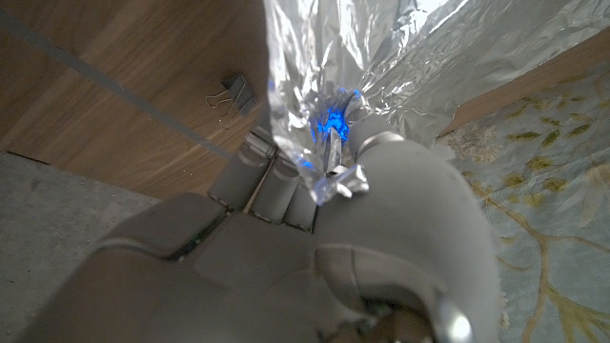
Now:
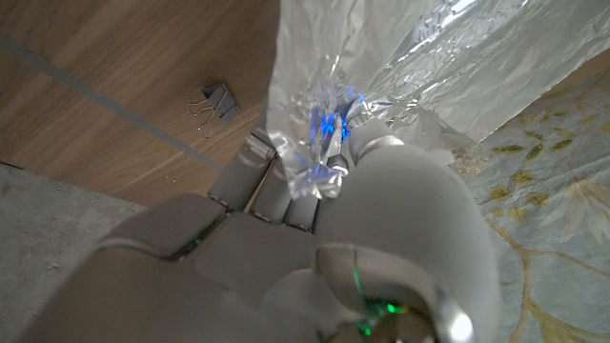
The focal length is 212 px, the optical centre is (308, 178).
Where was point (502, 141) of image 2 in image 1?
[517, 128]
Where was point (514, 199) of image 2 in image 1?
[530, 186]
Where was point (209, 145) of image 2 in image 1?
[225, 137]
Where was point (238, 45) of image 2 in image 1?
[258, 35]
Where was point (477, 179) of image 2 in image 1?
[491, 167]
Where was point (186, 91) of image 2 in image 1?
[205, 84]
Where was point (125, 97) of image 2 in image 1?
[147, 91]
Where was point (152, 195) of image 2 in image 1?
[168, 189]
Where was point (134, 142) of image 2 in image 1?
[154, 136]
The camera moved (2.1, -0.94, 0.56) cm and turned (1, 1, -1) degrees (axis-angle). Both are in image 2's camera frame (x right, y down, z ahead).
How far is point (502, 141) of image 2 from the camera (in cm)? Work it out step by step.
In image 1: (517, 128)
Lens distortion: small
Corrected for the turn = (517, 128) rotated by (-1, -1, 1) degrees = (510, 136)
Parallax in x = 510 - 502 = 8 px, too small to triangulate
Depth by eye ≈ 45.0 cm
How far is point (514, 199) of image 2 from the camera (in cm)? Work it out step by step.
In image 1: (530, 186)
Lens distortion: small
Corrected for the turn = (530, 186) rotated by (-1, -1, 1) degrees = (522, 193)
Parallax in x = 522 - 514 = 8 px, too small to triangulate
Depth by eye ≈ 40.0 cm
